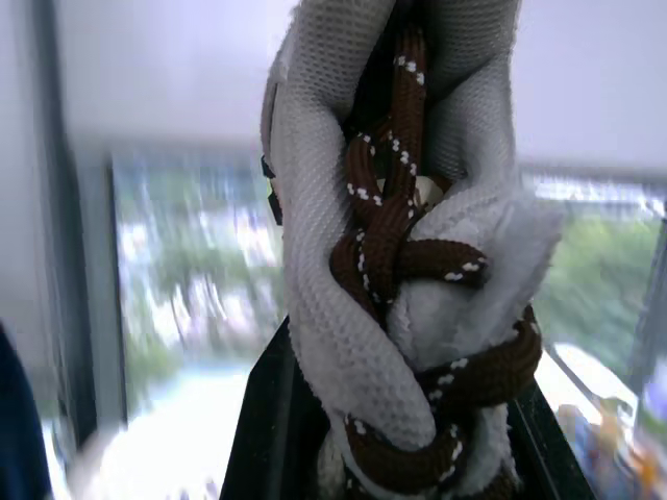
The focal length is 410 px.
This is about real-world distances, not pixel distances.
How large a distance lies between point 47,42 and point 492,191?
70.4 centimetres

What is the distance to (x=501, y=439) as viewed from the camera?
6.0cm

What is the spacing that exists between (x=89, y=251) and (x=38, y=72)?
26.6 cm

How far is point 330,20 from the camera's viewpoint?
65mm

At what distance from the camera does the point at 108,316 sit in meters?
0.69

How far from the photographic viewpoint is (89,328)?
0.65m

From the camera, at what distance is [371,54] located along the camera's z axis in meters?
0.07

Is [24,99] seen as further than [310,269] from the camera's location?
Yes

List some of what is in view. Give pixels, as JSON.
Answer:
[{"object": "white mesh shoe", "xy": [312, 207]}]

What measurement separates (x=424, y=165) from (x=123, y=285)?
2.408 ft

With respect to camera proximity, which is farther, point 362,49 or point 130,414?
point 130,414

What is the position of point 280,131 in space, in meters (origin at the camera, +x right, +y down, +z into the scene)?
(-0.011, -0.021, 0.072)

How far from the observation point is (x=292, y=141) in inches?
2.76

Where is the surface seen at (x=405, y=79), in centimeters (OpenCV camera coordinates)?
(1.1, -2.9, 6.9)

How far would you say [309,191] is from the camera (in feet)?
0.22

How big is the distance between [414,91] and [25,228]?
70.1 cm

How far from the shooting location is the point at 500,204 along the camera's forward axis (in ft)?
0.20
